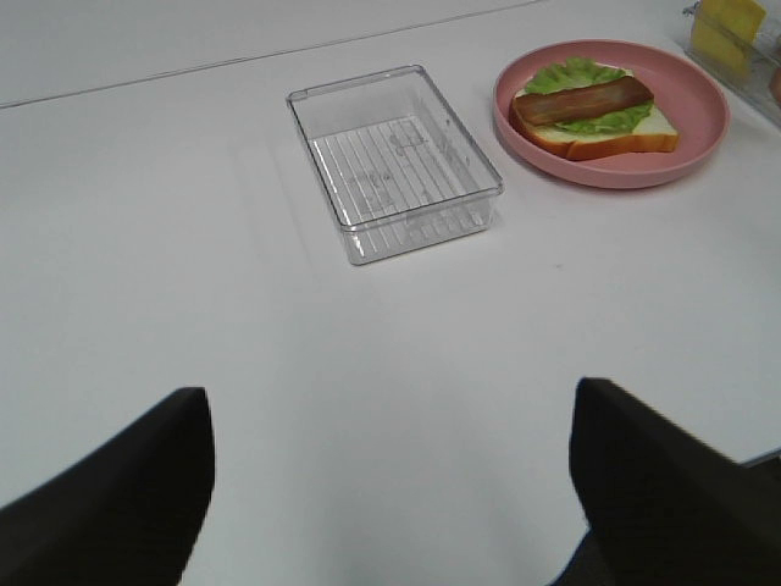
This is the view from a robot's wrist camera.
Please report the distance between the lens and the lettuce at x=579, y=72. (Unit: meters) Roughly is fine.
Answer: about 0.60 meters
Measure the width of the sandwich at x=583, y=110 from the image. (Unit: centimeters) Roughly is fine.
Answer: about 13 centimeters
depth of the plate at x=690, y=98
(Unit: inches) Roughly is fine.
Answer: about 23 inches
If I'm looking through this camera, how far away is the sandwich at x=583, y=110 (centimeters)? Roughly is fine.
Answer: about 55 centimeters
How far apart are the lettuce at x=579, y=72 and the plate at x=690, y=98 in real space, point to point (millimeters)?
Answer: about 106 millimeters
